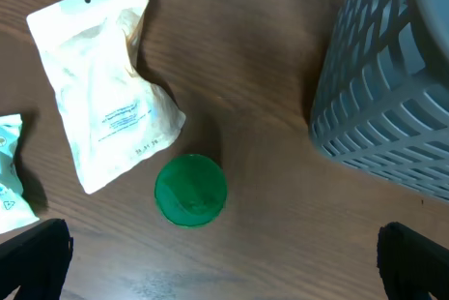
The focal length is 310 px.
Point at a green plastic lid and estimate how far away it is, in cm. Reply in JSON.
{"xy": [191, 184], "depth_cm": 28.1}
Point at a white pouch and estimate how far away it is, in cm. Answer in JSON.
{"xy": [123, 118], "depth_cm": 33.3}
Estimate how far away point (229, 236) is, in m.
0.351
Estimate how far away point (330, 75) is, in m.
0.312
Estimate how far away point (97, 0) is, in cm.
37.9
